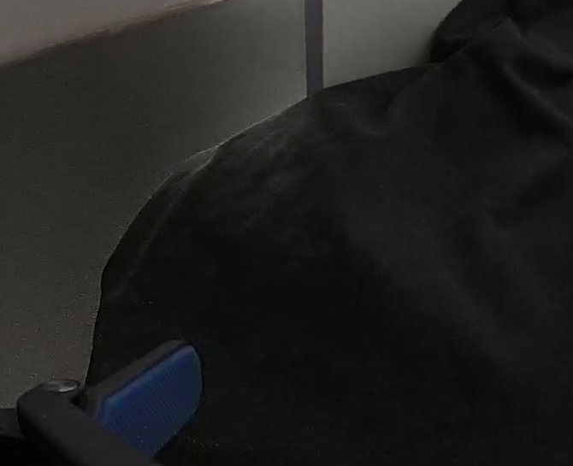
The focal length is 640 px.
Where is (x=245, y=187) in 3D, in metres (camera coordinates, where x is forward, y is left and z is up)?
(0.245, 0.016, 0.017)

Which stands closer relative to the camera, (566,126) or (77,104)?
(566,126)

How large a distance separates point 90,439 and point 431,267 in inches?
6.20

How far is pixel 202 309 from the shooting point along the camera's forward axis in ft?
0.782

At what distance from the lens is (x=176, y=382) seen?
0.130 m

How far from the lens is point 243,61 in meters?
0.380

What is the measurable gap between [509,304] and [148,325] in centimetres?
13.7

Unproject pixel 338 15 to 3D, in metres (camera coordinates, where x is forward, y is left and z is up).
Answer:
(0.278, -0.021, 0.098)

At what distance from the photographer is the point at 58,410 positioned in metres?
0.092

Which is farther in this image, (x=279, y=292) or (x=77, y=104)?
(x=77, y=104)

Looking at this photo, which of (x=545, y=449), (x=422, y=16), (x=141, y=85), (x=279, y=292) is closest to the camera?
(x=545, y=449)

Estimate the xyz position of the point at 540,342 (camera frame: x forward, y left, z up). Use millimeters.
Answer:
(201, -84, -38)

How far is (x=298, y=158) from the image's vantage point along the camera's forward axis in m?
0.249

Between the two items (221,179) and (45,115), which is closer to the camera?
(221,179)

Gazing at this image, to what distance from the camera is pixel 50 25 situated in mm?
316

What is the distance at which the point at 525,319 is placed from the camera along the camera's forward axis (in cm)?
20.5

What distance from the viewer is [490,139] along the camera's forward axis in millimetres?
244

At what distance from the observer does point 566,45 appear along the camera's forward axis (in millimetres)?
247

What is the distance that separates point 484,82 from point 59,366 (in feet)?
0.835

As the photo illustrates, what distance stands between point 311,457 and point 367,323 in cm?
5.4

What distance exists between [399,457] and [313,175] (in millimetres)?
109

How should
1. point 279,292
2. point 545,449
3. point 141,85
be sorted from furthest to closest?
point 141,85 → point 279,292 → point 545,449

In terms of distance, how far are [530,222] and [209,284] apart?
121mm
